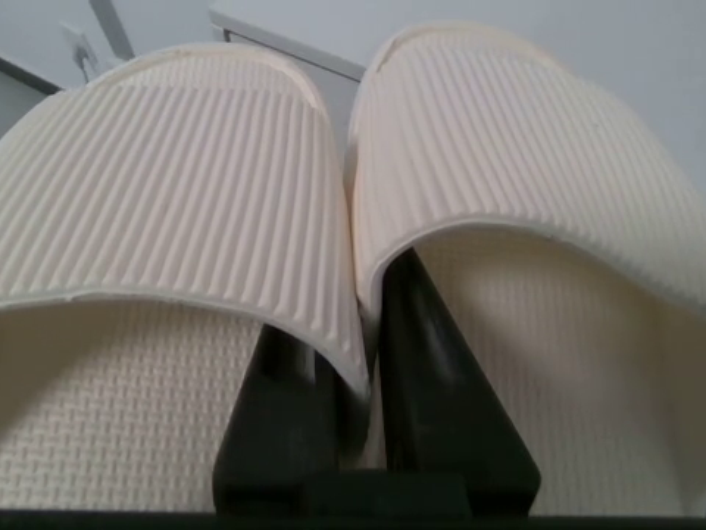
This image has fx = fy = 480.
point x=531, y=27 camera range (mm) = 320
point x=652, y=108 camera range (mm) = 283
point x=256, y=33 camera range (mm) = 335
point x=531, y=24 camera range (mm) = 320
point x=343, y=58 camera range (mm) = 314
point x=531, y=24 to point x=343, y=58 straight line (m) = 0.124
